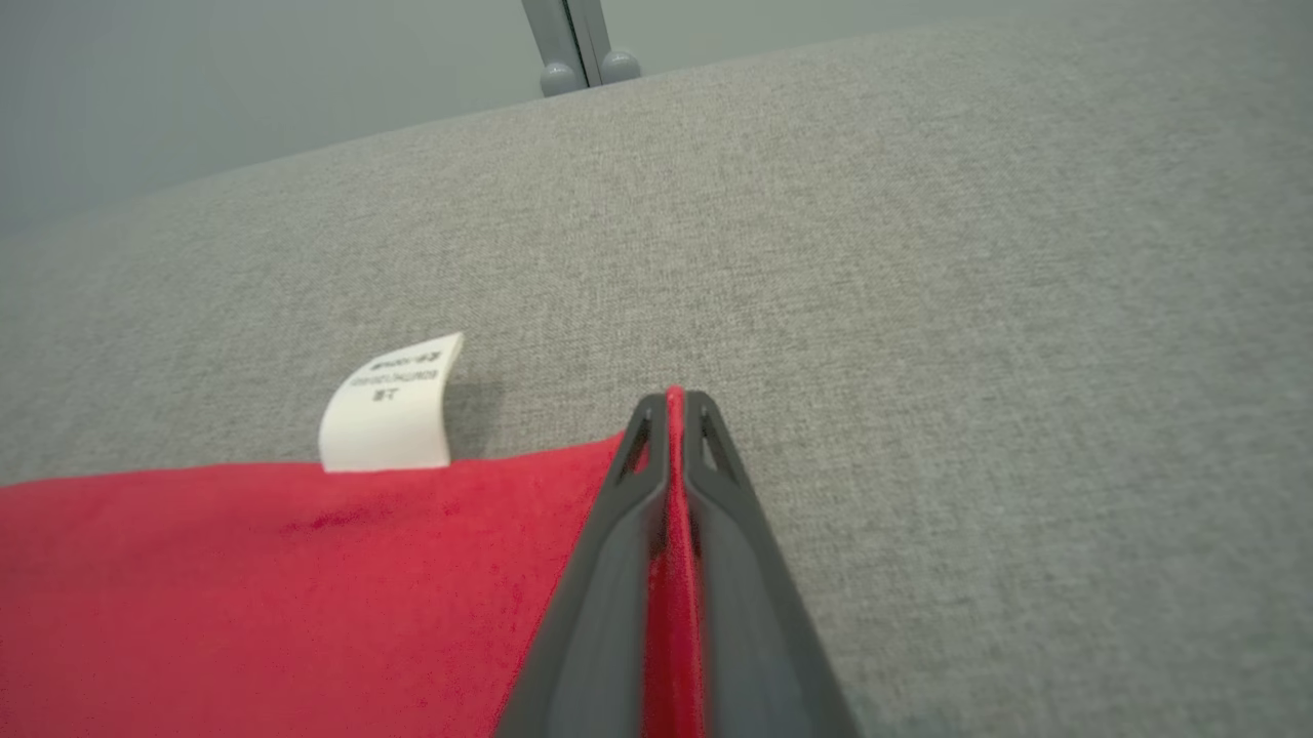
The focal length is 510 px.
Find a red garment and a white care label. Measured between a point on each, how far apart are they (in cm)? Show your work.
Red garment: at (257, 598), depth ~ 10.1 cm
White care label: at (381, 426), depth ~ 11.0 cm
Offset across the image ~ 4.0 cm
Depth offset = 11.0 - 10.1 = 0.9 cm
Total distance = sqrt(offset across the image**2 + depth offset**2) = sqrt(4.0**2 + 0.9**2) = 4.1 cm
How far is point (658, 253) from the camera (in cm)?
14.6
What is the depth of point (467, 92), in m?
0.556
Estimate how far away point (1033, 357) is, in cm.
11.0
